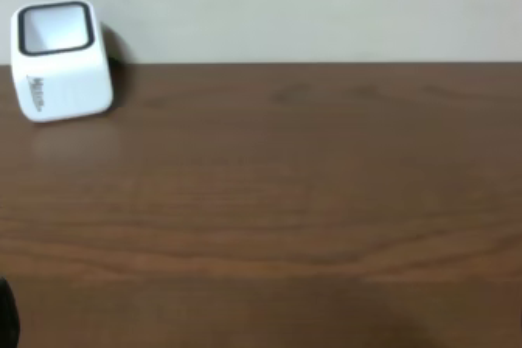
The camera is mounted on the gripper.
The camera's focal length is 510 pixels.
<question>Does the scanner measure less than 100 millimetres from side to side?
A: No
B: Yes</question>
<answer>B</answer>
